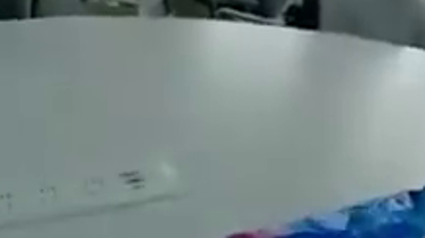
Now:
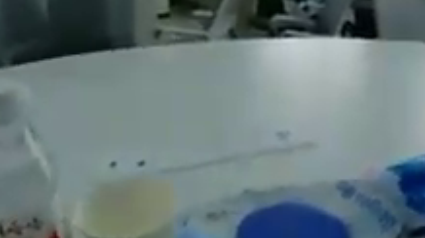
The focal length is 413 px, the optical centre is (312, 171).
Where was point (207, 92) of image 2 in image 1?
[63, 97]
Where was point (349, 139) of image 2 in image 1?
[225, 197]
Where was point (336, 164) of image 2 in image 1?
out of view
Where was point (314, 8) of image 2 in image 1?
out of view
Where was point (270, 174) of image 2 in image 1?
out of view
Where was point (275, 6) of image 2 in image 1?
out of view
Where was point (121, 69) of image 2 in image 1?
out of view
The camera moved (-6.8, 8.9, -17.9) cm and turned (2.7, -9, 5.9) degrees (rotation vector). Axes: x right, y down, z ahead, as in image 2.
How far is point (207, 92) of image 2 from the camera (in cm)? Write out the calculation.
Match in image 1: (63, 97)
Lens distortion: too large to triangulate
Depth ≈ 66.2 cm
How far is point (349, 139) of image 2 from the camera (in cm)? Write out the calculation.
Match in image 1: (225, 197)
Lens distortion: small
Without the rotation = (225, 197) rotated by (-2.7, 9, -5.9) degrees = (295, 221)
Parallax in y = 221 - 139 = 82 px
Pixels from centre = 221 - 171 = 50 px
Depth = (focal length × move down - pixels from centre × move ahead) / parallax = (413 × 8.9 - 50 × (-17.9)) / 82 = (3675.7 - (-895)) / 82 = 4570.7 / 82 = 55.7 cm
